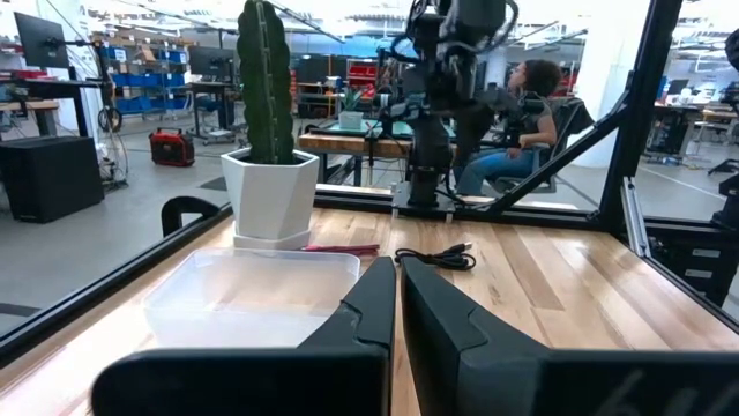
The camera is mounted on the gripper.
I'd like to know which is nearer the camera: the table seen at (520,277) or pixel (161,176). The table seen at (520,277).
What's the camera depth reading for pixel (424,187) (metres)? Approx. 0.76 m.
please estimate depth for pixel (146,90)
Use metres. Approx. 4.85 m.
Need the farther of pixel (684,54) and pixel (22,90) from the camera. Pixel (684,54).
Straight-line distance, pixel (161,176) to the table seen at (520,277) (metres)? Approx. 4.31 m.
What's the depth to pixel (69,56) (metres)? Approx. 3.62 m.
How far back from the lens is pixel (651,193) (metres)? Approx. 3.63 m.
